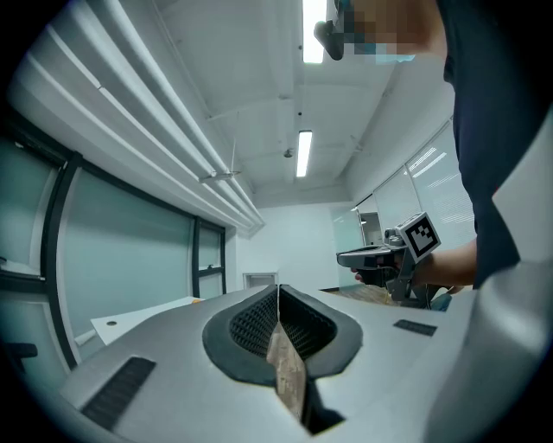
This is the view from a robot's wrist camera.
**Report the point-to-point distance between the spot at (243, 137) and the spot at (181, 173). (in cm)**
153 cm

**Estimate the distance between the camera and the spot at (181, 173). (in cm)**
118 cm

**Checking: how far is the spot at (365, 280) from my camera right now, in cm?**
24 cm

